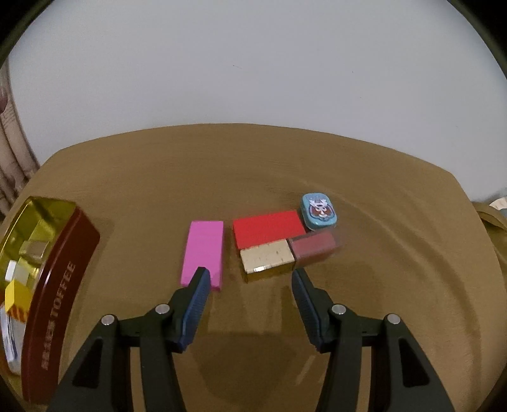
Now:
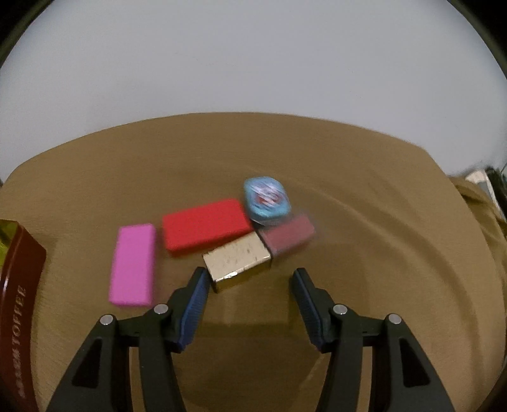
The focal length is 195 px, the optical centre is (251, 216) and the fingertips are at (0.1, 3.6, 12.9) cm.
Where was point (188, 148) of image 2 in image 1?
[246, 157]
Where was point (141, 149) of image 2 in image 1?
[199, 152]
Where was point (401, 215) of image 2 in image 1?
[424, 235]
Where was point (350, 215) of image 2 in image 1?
[381, 231]
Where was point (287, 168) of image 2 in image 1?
[335, 185]
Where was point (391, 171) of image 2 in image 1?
[421, 195]
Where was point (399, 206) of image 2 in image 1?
[424, 226]
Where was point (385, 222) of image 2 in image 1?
[409, 240]
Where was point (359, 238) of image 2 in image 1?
[385, 251]
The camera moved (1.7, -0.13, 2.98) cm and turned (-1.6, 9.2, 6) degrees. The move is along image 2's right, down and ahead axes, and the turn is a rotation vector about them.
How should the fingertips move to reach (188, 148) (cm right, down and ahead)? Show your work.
Match in image 1: (246, 157)
Lens distortion: too large to triangulate
Depth ≈ 19.5 cm
Right of the camera ≈ -6.9 cm
Down from the camera ≈ -7.4 cm
From the fingertips = (right, down, depth) - fingertips = (-6.9, -7.4, 19.5) - (0.1, 3.6, 12.9) = (-7.0, -11.0, 6.6) cm
Between the fingers? no
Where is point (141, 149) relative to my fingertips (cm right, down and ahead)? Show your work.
Match in image 1: (199, 152)
Lens distortion: too large to triangulate
Depth ≈ 19.7 cm
Right of the camera ≈ -13.2 cm
Down from the camera ≈ -8.0 cm
From the fingertips = (right, down, depth) - fingertips = (-13.2, -8.0, 19.7) - (0.1, 3.6, 12.9) = (-13.3, -11.6, 6.8) cm
Between the fingers? no
